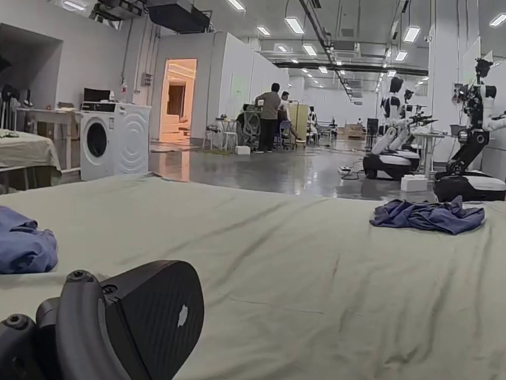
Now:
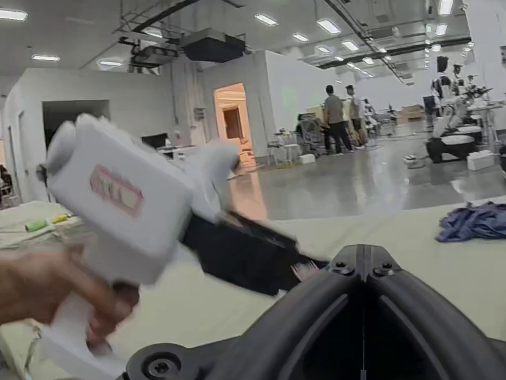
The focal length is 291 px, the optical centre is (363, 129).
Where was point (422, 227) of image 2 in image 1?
[355, 212]
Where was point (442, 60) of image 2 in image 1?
[396, 81]
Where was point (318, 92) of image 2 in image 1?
[267, 88]
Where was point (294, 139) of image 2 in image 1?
[234, 127]
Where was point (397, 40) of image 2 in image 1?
[356, 57]
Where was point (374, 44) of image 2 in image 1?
[333, 55]
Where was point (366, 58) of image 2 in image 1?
[322, 67]
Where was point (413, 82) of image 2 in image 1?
[361, 102]
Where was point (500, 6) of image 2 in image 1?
[463, 46]
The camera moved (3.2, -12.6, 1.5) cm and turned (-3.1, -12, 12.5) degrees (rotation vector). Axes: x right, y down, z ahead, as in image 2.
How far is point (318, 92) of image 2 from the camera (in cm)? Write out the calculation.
Same point in image 1: (267, 88)
Lens distortion: small
Without the rotation = (267, 88) rotated by (3.1, 12, -12.5) degrees = (322, 89)
Parallax in x = 322 - 318 = 4 px, too small to triangulate
Estimated depth ~ 867.2 cm
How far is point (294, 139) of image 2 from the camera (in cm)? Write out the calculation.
Same point in image 1: (234, 127)
Lens distortion: too large to triangulate
Estimated depth ~ 730.8 cm
